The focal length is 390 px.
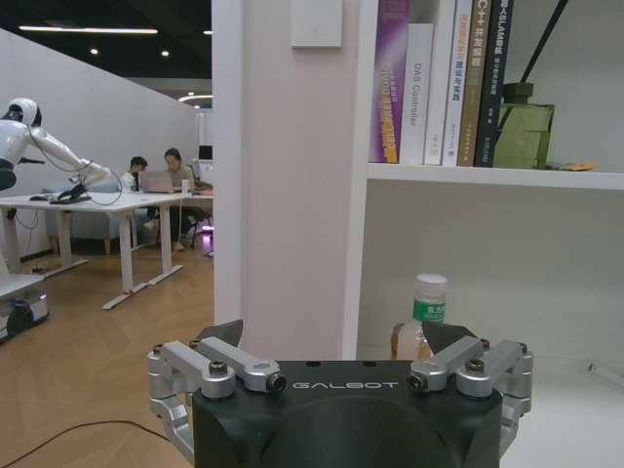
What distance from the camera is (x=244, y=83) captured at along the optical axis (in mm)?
670

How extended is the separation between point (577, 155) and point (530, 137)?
19.1 cm

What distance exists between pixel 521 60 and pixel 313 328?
59.4 cm

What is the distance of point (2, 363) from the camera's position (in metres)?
2.028

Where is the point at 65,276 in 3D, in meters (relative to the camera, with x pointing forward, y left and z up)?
(3.462, 2.254, -0.334)

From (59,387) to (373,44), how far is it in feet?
7.000

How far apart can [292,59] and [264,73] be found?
0.179 ft

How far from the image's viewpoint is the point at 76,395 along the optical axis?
5.855 feet

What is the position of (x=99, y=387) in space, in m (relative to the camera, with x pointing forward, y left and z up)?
(1.850, 1.039, -0.719)

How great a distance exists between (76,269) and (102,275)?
1.194ft

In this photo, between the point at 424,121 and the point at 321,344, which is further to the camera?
the point at 321,344

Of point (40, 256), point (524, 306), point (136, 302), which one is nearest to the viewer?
point (524, 306)

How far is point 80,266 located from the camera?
3.736 metres

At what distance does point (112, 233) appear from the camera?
4.072 m

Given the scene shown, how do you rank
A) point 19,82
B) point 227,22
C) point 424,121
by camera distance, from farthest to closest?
point 19,82 → point 227,22 → point 424,121

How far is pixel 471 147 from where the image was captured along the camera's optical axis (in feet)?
1.573

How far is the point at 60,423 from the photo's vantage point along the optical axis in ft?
5.248

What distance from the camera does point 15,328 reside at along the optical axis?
228.8 centimetres

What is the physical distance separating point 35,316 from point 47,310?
0.107m

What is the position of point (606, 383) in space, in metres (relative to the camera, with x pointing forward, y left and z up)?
(0.639, -0.491, -0.242)

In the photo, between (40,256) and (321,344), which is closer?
(321,344)

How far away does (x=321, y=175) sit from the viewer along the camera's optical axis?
69.5cm

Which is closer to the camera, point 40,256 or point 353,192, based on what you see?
point 353,192
